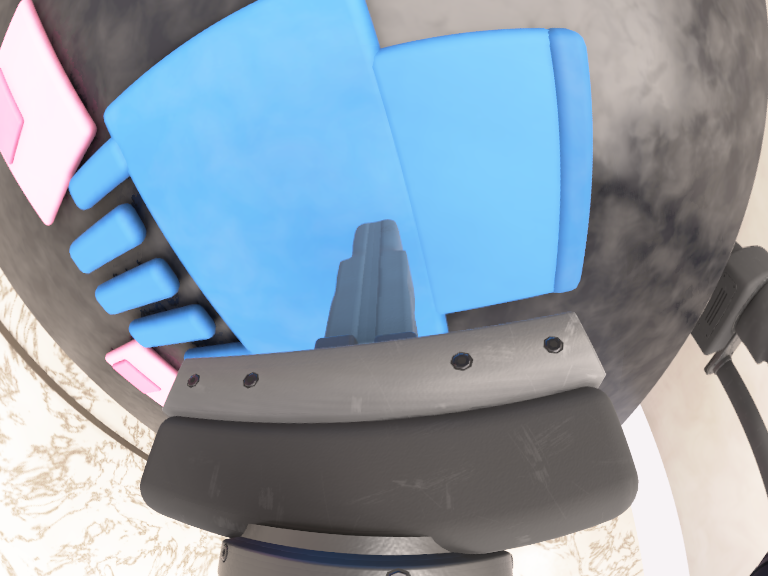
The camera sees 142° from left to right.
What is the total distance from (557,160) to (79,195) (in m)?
0.404

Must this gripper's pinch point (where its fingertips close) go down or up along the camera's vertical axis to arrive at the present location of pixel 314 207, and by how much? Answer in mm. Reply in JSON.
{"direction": "up", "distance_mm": 31}

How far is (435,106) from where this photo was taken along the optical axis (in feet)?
0.524

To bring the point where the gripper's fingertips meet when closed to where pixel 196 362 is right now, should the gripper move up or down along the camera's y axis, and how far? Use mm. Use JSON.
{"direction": "down", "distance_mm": 47}

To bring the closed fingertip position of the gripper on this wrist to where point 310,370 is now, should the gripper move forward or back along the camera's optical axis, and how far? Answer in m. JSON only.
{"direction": "back", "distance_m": 0.084}

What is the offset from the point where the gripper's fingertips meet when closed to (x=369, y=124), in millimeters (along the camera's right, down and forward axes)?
(-7, -74, 16)

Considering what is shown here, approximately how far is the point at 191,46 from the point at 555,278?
32.6 cm

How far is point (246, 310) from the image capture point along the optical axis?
0.273m

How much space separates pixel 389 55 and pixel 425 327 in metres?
0.221

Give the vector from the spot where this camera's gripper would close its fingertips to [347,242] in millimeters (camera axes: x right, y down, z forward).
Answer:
(-25, -9, 71)

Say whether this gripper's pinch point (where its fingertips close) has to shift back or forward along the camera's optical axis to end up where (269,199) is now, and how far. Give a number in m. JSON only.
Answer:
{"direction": "forward", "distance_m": 0.048}

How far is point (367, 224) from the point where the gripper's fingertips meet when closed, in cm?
1.2

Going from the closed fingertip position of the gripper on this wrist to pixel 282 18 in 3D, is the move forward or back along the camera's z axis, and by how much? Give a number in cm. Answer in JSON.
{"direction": "back", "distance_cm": 3.0}

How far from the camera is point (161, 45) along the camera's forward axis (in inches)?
5.29

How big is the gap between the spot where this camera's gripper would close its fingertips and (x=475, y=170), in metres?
0.086

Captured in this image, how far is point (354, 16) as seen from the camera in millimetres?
125

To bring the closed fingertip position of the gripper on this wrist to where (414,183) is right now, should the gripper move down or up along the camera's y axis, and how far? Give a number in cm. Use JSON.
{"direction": "up", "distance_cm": 4.3}

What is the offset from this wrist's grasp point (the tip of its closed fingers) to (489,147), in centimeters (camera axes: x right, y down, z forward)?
(6.9, -6.4, 2.2)

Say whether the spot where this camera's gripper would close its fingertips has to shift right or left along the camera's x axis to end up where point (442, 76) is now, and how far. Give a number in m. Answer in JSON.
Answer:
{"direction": "right", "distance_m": 0.036}

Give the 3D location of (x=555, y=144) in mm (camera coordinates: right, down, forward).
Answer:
(113, -95, 168)
